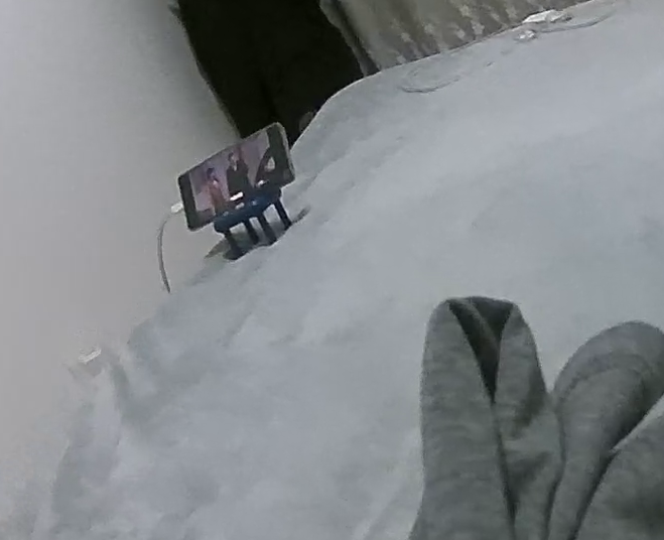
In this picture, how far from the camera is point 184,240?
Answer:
79.0 in
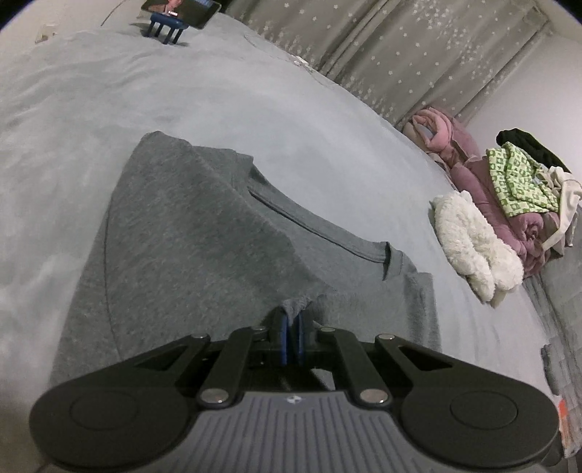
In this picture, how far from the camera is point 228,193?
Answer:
6.4 in
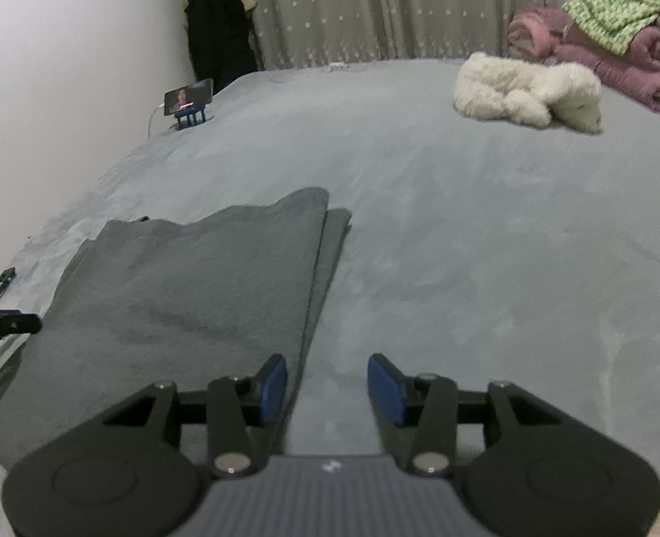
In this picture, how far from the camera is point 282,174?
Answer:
15.4 in
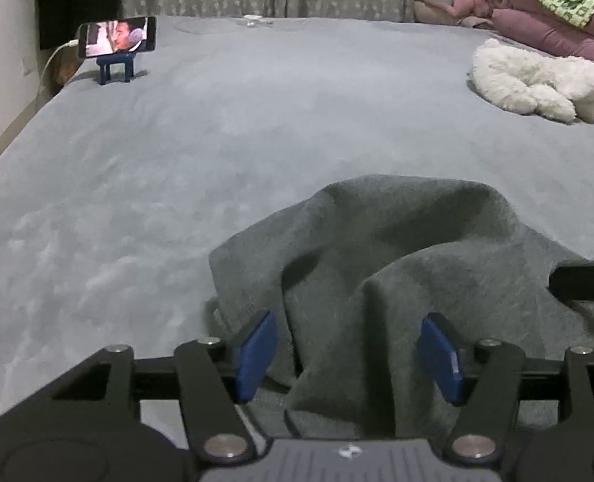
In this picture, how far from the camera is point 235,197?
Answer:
14.6 in
